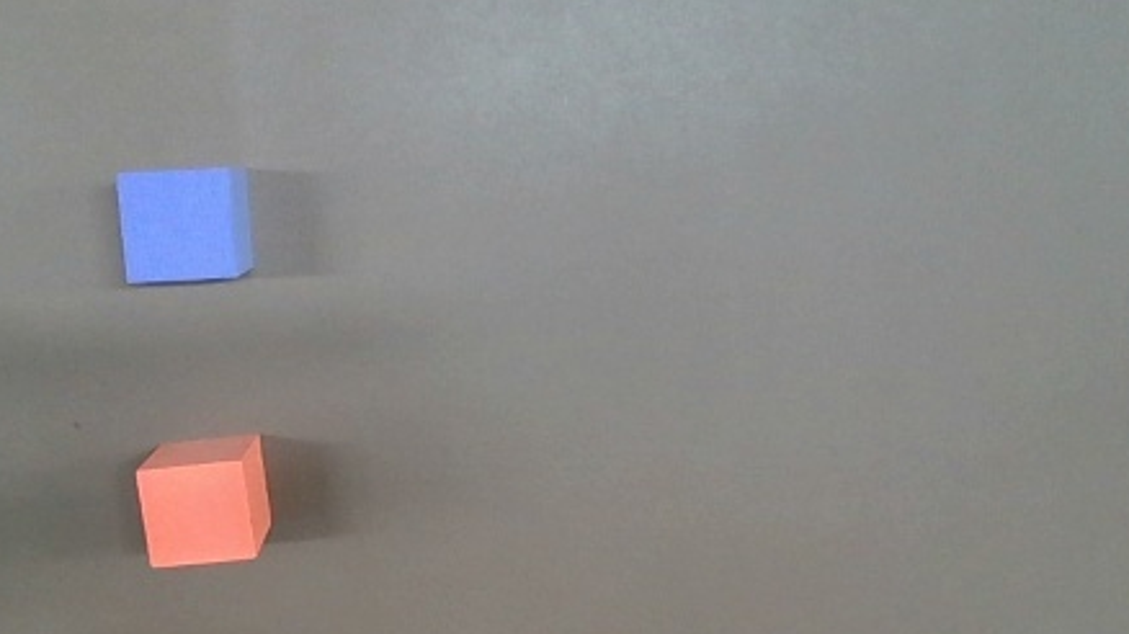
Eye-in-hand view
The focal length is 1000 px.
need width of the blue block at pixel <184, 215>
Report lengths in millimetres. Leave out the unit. 68
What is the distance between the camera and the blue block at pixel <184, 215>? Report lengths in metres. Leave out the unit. 0.542
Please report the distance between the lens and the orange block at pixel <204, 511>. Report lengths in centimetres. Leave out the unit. 57.5
